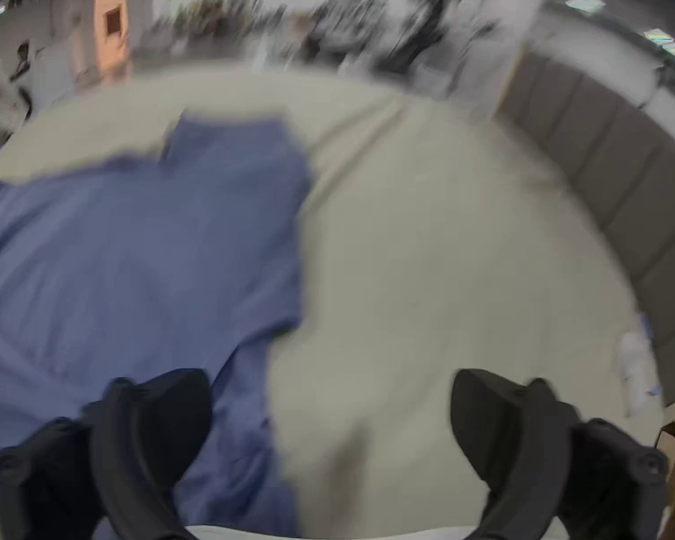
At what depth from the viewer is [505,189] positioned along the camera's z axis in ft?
1.285

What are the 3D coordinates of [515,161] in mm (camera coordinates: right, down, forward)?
(470, -279, 521)

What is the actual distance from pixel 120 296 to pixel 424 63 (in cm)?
439.3

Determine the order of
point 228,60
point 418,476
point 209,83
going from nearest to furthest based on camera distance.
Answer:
point 418,476, point 209,83, point 228,60

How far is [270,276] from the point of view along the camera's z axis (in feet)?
0.597

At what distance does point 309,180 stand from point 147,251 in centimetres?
18.1

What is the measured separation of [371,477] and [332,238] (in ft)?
0.635

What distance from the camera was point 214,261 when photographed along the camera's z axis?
18.0 centimetres

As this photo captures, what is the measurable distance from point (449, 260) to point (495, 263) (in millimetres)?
71

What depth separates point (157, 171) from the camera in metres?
0.232

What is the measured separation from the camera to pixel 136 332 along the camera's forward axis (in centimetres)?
13.8

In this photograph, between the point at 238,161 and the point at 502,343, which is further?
the point at 238,161

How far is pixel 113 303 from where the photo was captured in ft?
0.470

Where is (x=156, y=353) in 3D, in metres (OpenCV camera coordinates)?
(-0.120, 0.057, 0.135)

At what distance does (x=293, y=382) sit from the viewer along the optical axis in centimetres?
15.2

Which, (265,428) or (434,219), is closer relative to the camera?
(265,428)

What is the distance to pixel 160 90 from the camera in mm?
426

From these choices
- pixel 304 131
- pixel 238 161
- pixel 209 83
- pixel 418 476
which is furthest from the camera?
pixel 209 83

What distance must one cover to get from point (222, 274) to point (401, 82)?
7.647 feet

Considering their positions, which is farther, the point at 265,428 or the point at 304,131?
the point at 304,131

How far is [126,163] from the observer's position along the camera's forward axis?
0.231 m

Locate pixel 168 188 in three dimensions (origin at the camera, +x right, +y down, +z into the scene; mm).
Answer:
(-177, -85, 218)

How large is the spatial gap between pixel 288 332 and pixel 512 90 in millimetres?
1074
